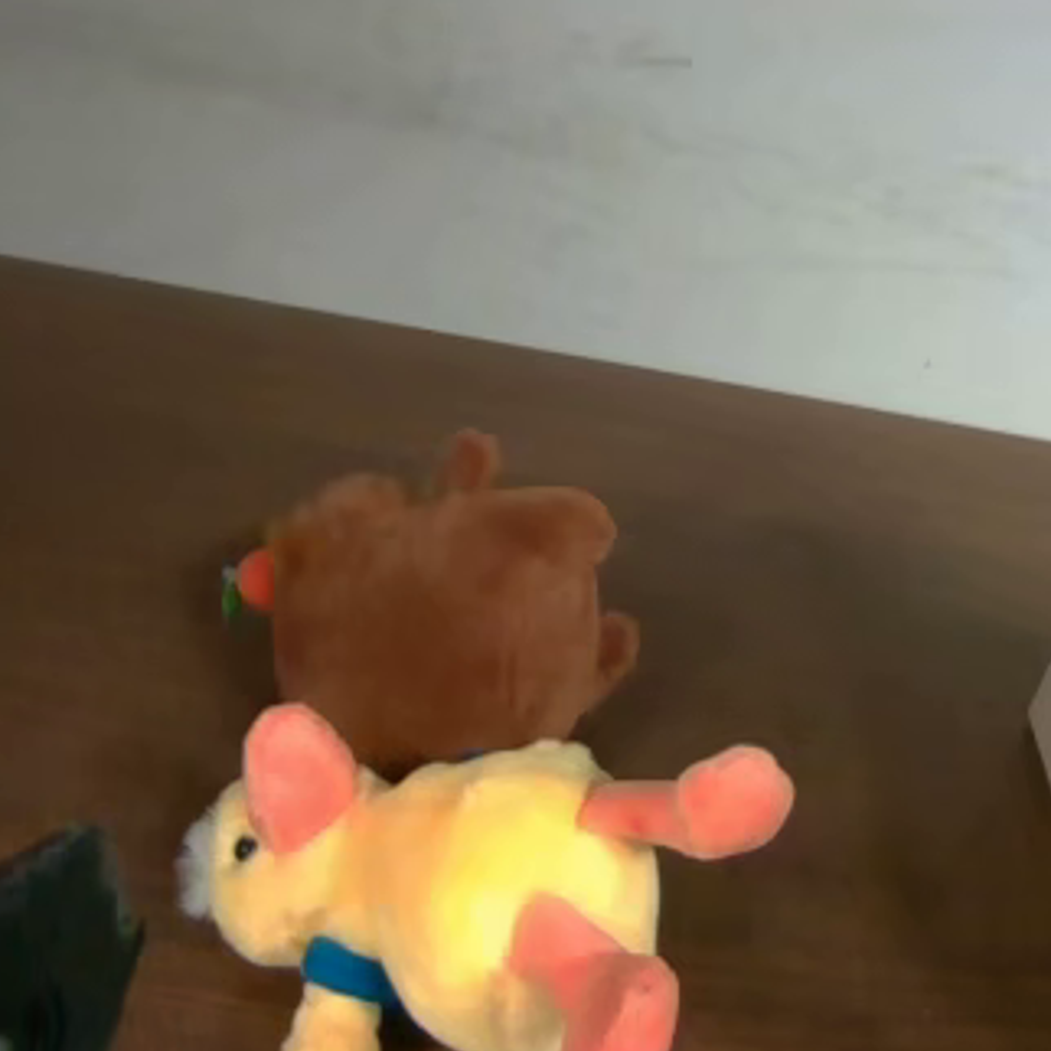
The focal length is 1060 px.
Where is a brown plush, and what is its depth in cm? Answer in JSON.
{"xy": [448, 644], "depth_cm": 28.9}
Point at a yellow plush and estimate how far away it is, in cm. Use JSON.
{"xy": [455, 889], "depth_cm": 21.9}
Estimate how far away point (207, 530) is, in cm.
42.0
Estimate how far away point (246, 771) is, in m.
0.243
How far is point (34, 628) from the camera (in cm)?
35.6
